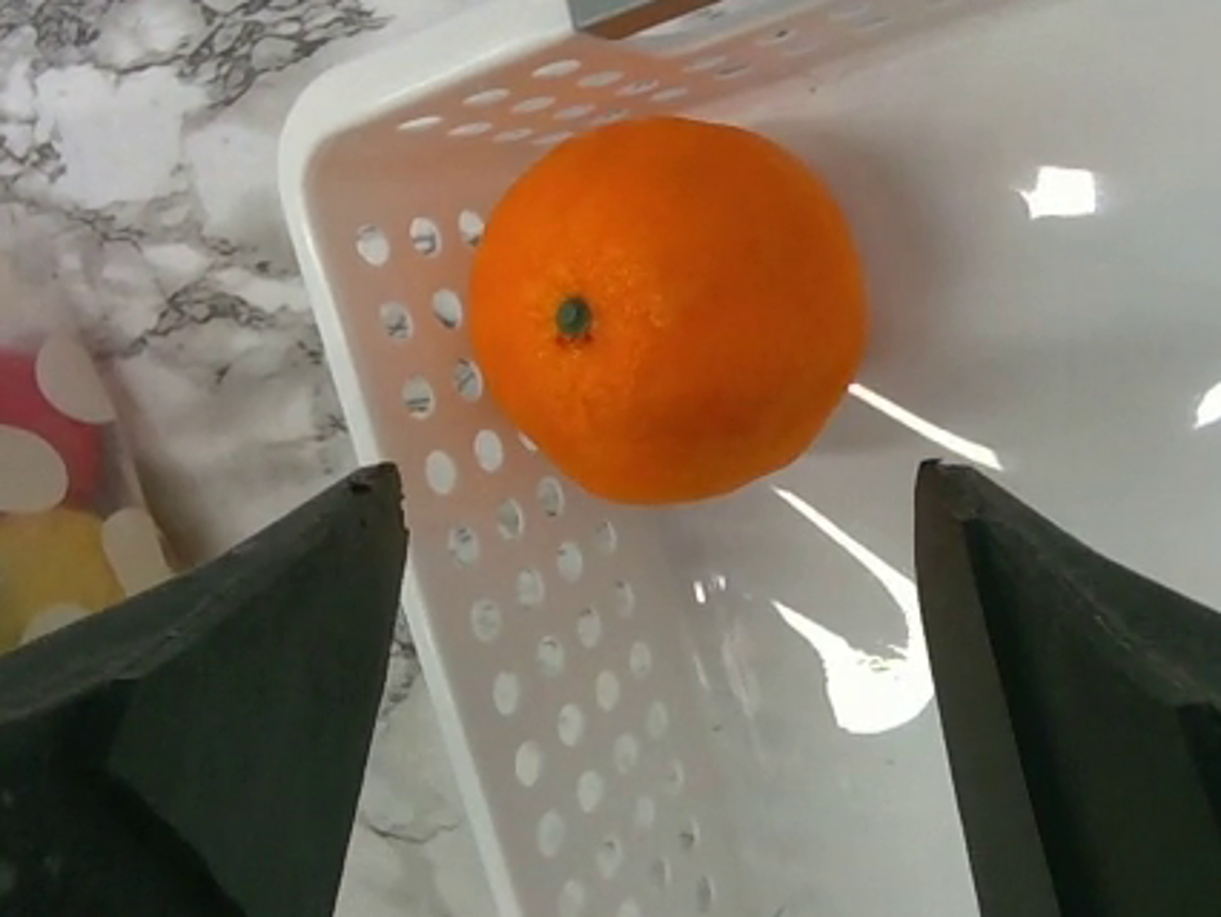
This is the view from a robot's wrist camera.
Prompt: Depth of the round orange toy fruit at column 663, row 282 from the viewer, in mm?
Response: Approx. 185 mm.

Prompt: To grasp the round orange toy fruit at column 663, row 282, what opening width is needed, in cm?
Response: Approx. 7.2 cm.

